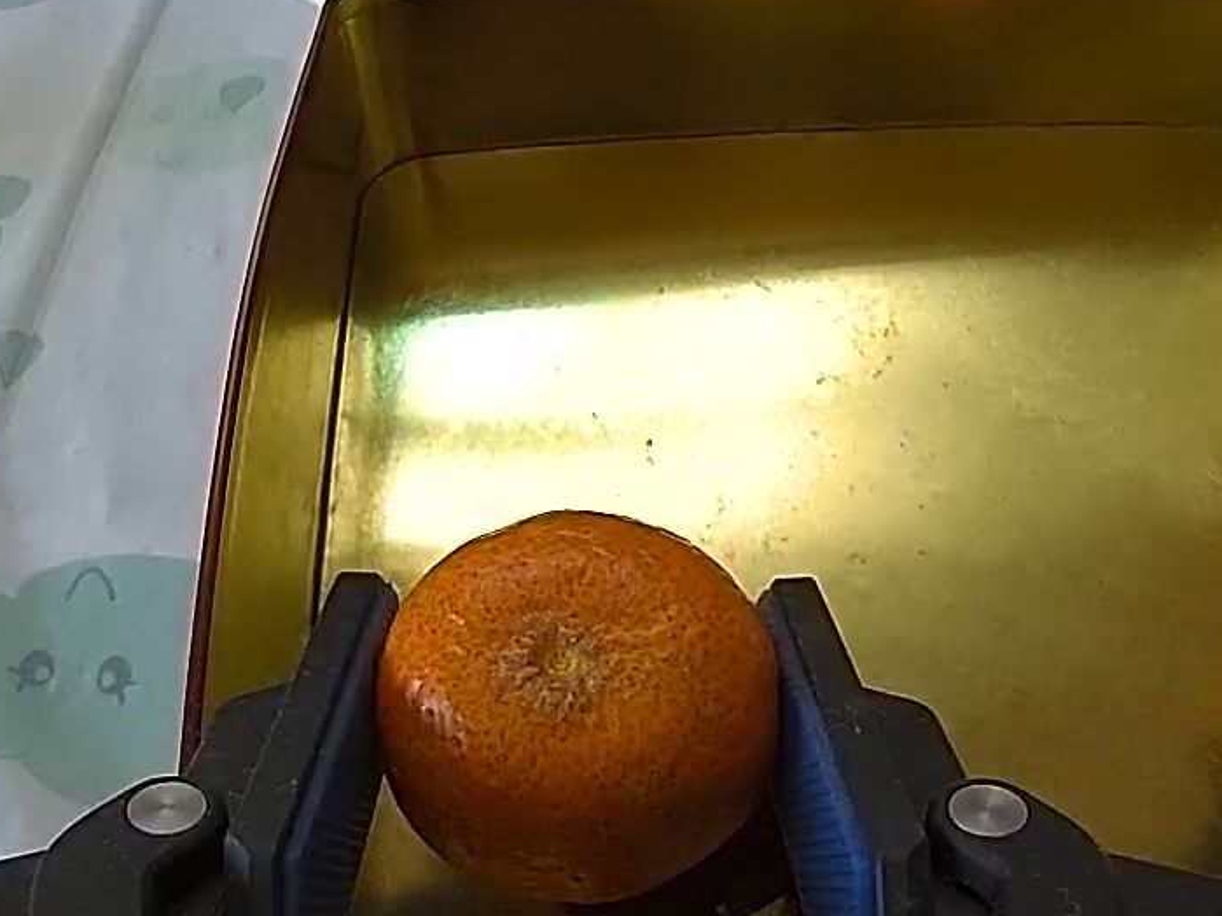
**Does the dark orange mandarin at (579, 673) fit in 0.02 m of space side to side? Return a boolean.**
False

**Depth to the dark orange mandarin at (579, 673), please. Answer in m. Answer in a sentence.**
Measured from the camera, the dark orange mandarin at (579, 673) is 0.095 m away.

